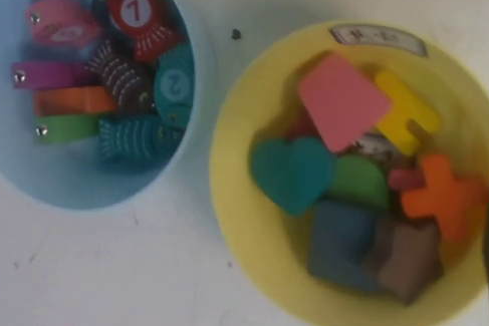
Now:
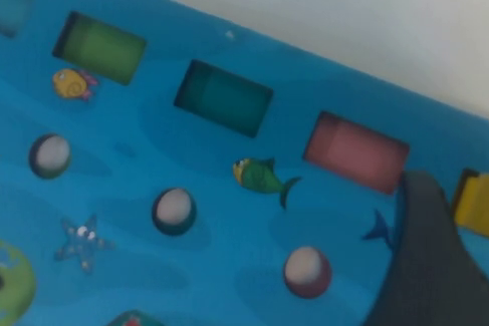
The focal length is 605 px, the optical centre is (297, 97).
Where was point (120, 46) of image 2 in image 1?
out of view
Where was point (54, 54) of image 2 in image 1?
out of view
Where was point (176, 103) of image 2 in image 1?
out of view
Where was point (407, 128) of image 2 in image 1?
out of view
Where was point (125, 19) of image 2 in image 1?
out of view
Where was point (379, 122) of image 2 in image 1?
out of view
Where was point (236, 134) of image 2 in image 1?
out of view
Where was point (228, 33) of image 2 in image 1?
out of view
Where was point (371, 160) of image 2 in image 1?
out of view
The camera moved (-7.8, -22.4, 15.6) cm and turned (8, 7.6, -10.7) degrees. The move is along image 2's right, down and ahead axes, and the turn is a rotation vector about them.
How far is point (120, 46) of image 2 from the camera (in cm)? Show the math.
In image 1: out of view, so can't triangulate
Depth ≈ 18.5 cm
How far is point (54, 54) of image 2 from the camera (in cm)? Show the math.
In image 1: out of view, so can't triangulate
Depth ≈ 18.8 cm
